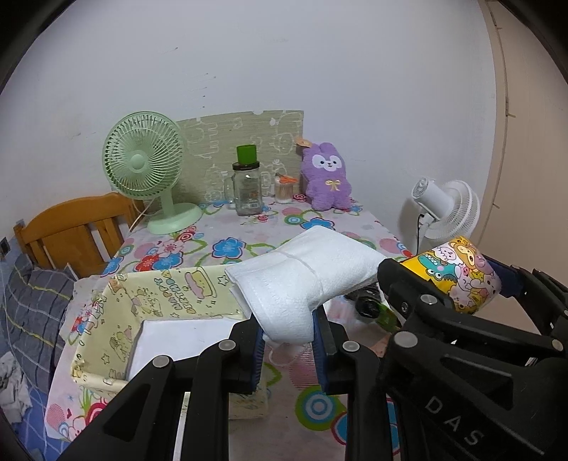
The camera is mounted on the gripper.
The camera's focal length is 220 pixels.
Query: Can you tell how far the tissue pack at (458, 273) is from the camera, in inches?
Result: The tissue pack at (458, 273) sits about 3.9 in away.
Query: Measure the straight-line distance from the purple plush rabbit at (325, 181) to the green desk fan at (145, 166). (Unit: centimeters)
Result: It's about 46.1 cm.
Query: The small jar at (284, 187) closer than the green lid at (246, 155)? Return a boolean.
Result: false
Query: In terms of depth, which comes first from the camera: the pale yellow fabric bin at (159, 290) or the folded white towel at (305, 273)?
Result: It's the folded white towel.
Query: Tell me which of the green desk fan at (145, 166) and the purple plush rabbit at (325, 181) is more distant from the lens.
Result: The more distant is the purple plush rabbit.
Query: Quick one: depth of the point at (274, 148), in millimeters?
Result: The camera is 631 mm from the point at (274, 148).
